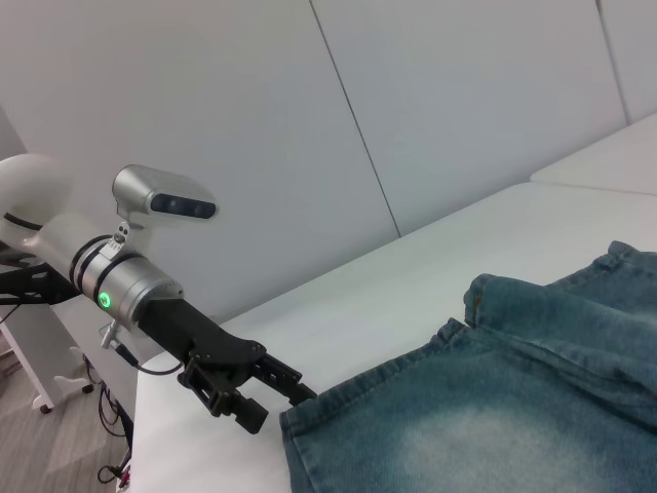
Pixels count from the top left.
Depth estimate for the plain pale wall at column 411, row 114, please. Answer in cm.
87.1 centimetres
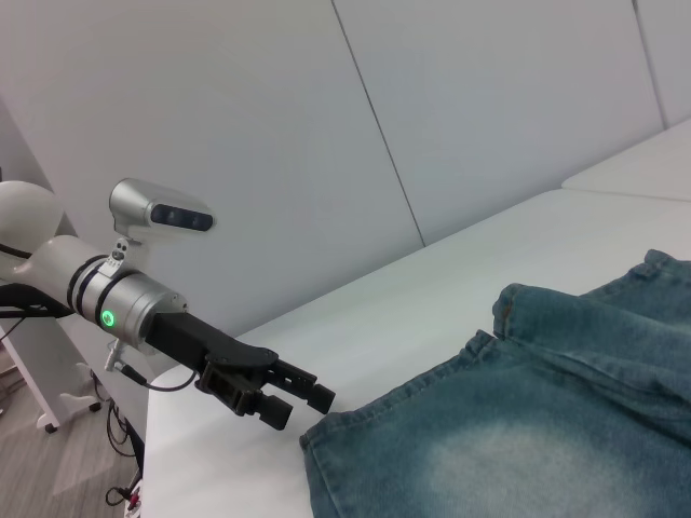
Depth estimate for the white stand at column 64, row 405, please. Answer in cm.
280.6 centimetres
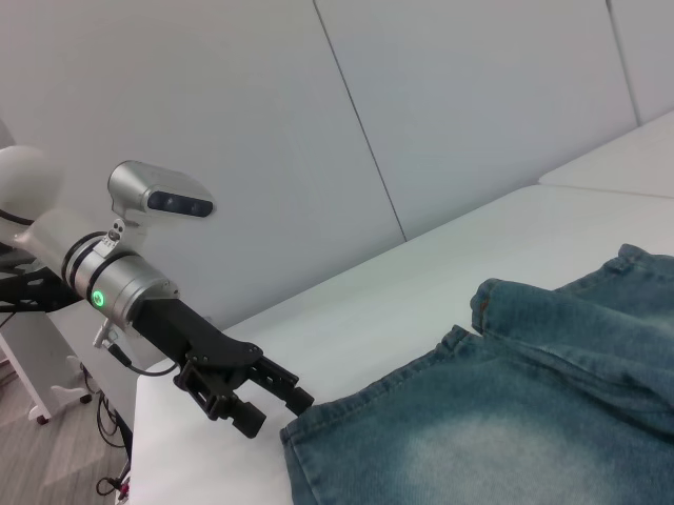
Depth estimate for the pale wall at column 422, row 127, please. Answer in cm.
87.6 centimetres
